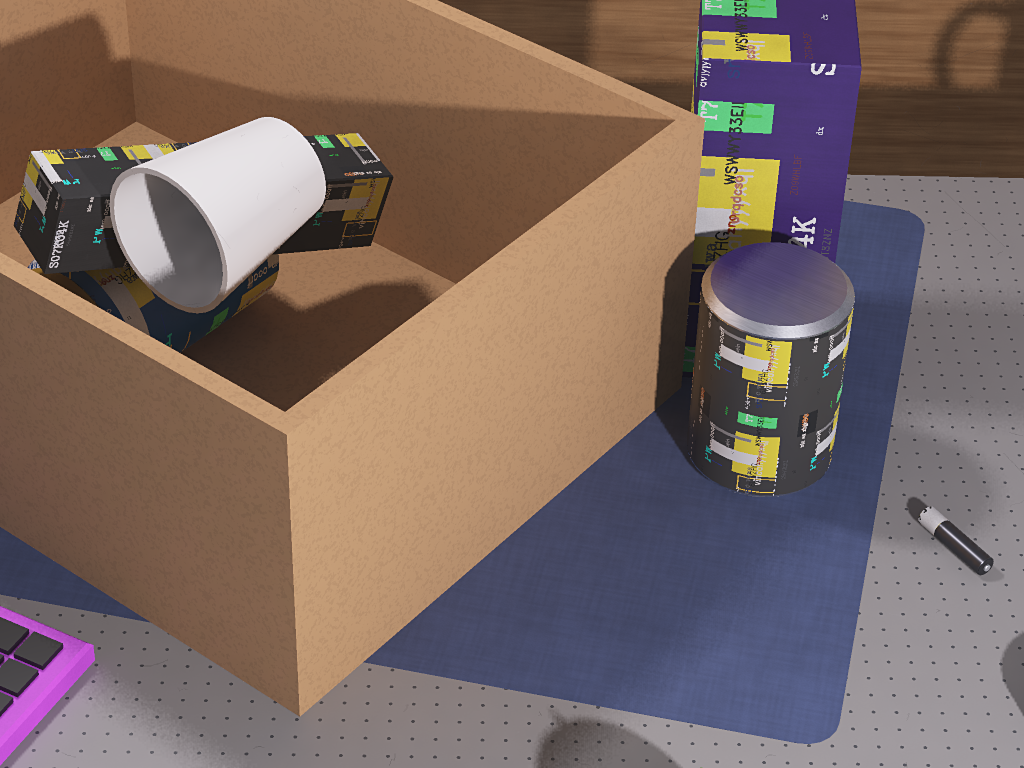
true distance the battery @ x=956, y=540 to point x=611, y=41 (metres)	0.63
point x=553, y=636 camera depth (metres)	1.17
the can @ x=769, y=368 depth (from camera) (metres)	1.18
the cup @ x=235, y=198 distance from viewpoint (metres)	1.15
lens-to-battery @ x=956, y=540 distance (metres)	1.21
